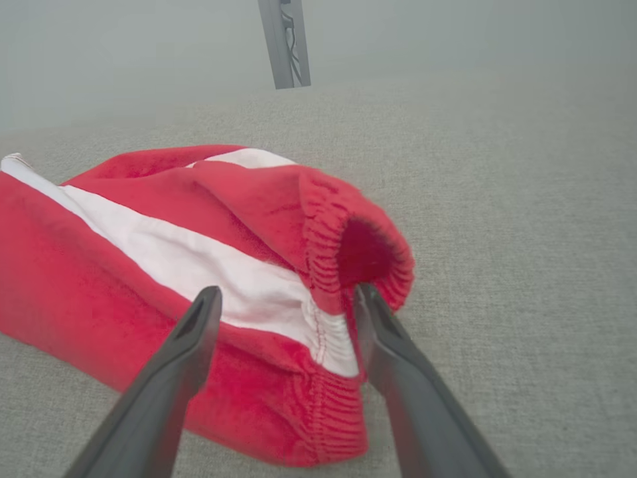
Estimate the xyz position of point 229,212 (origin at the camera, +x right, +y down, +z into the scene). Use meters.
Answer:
(-0.040, -0.012, 0.148)

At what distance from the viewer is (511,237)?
16.9cm

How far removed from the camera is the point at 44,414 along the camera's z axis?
131mm

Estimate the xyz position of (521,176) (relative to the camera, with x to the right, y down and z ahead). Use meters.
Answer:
(0.112, -0.034, 0.196)

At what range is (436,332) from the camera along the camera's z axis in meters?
0.141

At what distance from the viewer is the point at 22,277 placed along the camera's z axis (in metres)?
0.157

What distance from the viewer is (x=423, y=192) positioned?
0.652ft

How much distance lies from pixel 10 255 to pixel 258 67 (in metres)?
0.571

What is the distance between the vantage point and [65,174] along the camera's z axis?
0.289m

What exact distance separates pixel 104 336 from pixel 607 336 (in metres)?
0.209

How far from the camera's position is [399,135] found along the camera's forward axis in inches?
9.77

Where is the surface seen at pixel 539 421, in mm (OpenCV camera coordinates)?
(76, 63, 114)

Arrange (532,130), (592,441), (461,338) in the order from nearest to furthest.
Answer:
(592,441) → (461,338) → (532,130)

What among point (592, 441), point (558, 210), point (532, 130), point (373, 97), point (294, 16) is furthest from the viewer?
point (294, 16)

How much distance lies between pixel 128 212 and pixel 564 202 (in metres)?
0.225

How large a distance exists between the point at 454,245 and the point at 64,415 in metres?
0.201

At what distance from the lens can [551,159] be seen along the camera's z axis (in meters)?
0.202

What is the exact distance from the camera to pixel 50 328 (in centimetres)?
14.4

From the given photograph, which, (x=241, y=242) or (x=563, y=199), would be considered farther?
(x=563, y=199)

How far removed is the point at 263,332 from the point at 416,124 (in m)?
0.202

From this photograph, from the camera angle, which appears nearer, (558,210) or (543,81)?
(558,210)

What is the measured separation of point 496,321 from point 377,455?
73 millimetres

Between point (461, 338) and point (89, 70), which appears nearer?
point (461, 338)
